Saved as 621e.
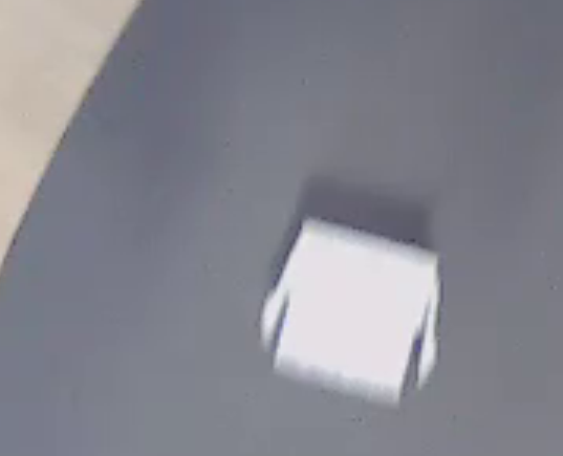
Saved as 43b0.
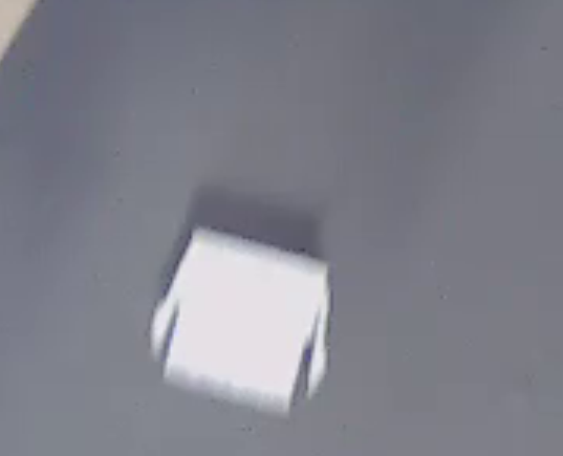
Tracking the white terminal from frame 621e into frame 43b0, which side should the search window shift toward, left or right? left
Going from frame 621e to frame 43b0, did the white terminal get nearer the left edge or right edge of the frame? left edge
